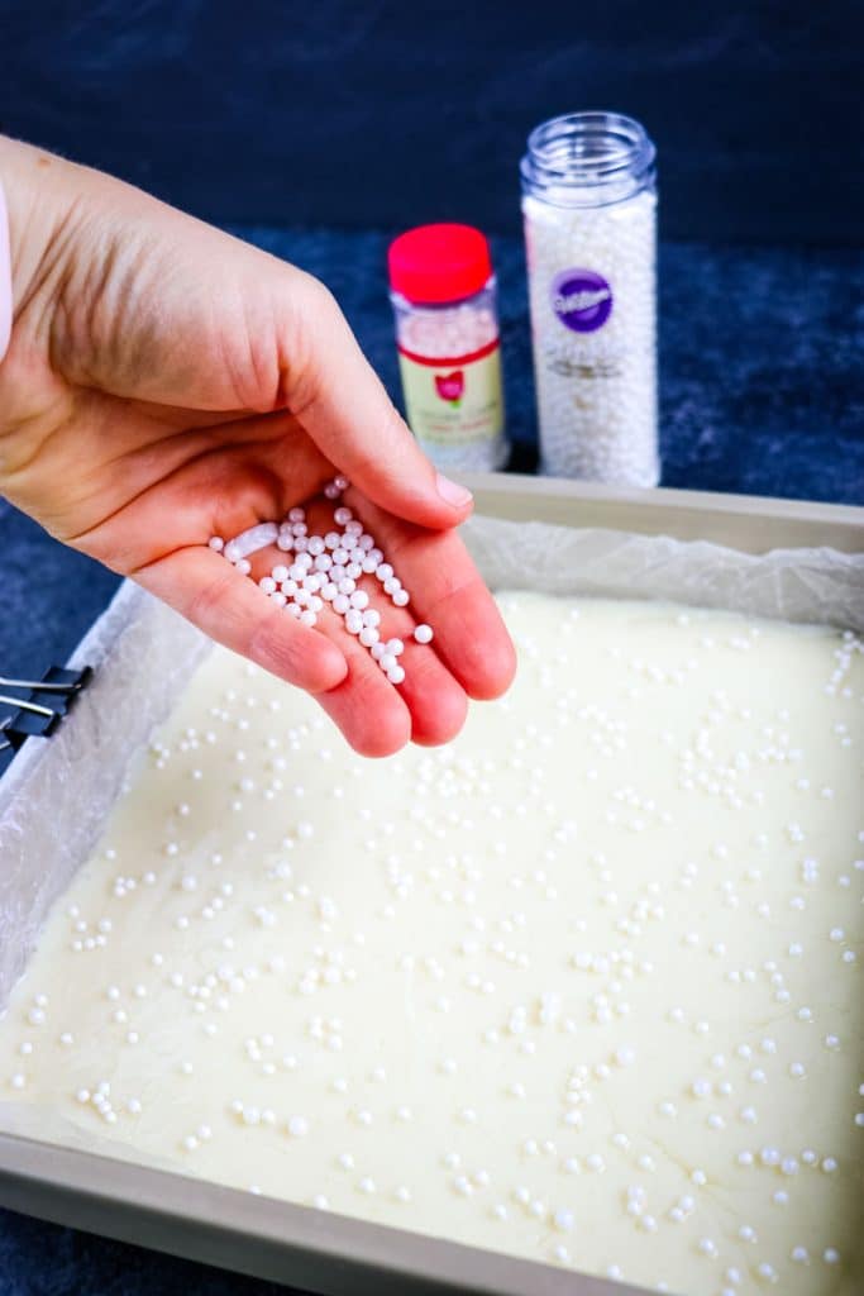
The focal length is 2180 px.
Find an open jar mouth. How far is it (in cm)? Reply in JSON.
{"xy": [587, 160], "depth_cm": 71.0}
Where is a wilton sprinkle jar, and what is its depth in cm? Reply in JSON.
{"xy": [593, 294], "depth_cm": 70.3}
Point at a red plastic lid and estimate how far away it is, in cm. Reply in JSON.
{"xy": [439, 263], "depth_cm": 70.8}
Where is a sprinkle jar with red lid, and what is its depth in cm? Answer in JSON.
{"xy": [449, 344], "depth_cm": 72.8}
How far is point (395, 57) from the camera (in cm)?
82.9
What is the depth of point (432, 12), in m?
0.810
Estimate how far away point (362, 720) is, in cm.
62.0
